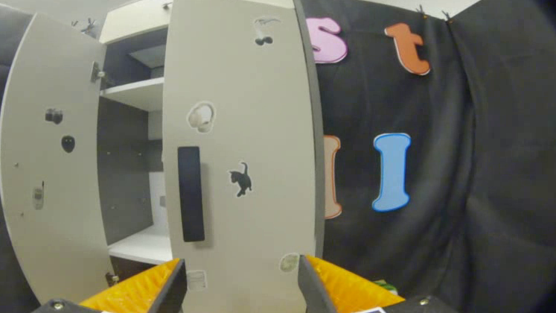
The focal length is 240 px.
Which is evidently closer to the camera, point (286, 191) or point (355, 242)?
point (286, 191)

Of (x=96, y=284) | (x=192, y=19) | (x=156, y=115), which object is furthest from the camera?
(x=156, y=115)

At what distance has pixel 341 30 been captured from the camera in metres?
0.749

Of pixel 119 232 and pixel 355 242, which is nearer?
pixel 119 232

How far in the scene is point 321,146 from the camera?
394mm

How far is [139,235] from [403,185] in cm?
86.8

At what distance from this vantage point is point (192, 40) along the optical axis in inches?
11.93

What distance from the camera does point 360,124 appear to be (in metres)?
0.756

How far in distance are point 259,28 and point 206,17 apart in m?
0.094

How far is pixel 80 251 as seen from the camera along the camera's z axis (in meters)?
0.327

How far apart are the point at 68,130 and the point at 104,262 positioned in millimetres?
355

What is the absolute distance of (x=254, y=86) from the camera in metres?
0.354

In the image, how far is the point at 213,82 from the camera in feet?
1.059

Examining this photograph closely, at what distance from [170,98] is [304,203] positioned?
0.277m

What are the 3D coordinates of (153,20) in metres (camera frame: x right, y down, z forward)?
(-0.281, -0.380, 0.430)

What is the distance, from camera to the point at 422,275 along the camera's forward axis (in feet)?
2.510

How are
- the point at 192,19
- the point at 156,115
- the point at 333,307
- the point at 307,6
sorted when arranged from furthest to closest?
the point at 307,6 > the point at 156,115 > the point at 192,19 > the point at 333,307

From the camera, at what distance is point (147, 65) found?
0.629 m

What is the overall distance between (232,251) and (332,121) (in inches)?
22.40

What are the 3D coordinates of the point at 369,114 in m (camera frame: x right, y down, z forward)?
(0.313, -0.159, 0.755)

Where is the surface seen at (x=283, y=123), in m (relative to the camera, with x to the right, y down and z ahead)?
(0.009, -0.059, 0.376)

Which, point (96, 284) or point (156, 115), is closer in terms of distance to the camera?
point (96, 284)

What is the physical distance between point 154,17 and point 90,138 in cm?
36.7
